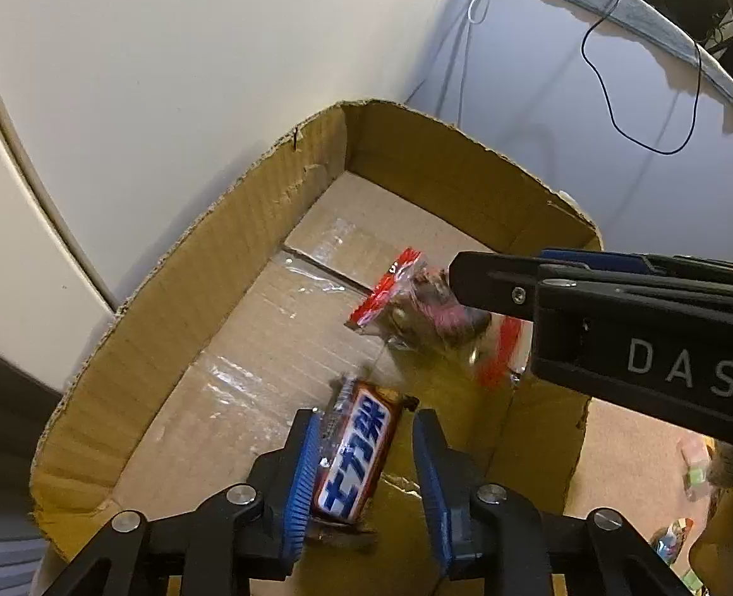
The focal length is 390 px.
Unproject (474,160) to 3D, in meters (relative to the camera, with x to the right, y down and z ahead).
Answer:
(0.062, -0.080, 0.208)

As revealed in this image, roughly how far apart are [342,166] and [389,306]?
102 mm

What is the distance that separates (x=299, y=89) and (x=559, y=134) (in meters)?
0.549

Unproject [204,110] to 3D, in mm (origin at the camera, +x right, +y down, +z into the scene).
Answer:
(-63, -75, 130)

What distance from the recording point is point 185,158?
136mm

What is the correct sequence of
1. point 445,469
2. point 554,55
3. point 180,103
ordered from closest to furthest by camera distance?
point 445,469 → point 180,103 → point 554,55

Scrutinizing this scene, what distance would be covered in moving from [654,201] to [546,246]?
56.4 cm

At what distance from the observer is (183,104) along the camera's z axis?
4.54 inches

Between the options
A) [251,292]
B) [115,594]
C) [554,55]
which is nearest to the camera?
[115,594]

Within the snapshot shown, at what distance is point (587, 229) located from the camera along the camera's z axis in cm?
19.5

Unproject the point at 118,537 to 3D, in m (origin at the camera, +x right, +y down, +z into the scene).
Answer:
(-0.051, 0.048, 0.055)

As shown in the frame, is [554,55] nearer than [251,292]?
No

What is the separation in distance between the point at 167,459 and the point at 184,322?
0.062 meters

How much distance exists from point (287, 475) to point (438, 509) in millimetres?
36

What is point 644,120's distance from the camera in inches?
18.12

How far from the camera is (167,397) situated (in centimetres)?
15.6

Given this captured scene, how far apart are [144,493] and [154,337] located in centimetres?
7.2

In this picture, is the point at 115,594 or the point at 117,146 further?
the point at 117,146

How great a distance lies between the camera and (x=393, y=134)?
21.7cm

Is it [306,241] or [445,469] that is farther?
[306,241]

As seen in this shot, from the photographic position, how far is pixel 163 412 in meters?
0.153

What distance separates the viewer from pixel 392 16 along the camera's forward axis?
264mm

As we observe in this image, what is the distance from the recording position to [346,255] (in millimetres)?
212
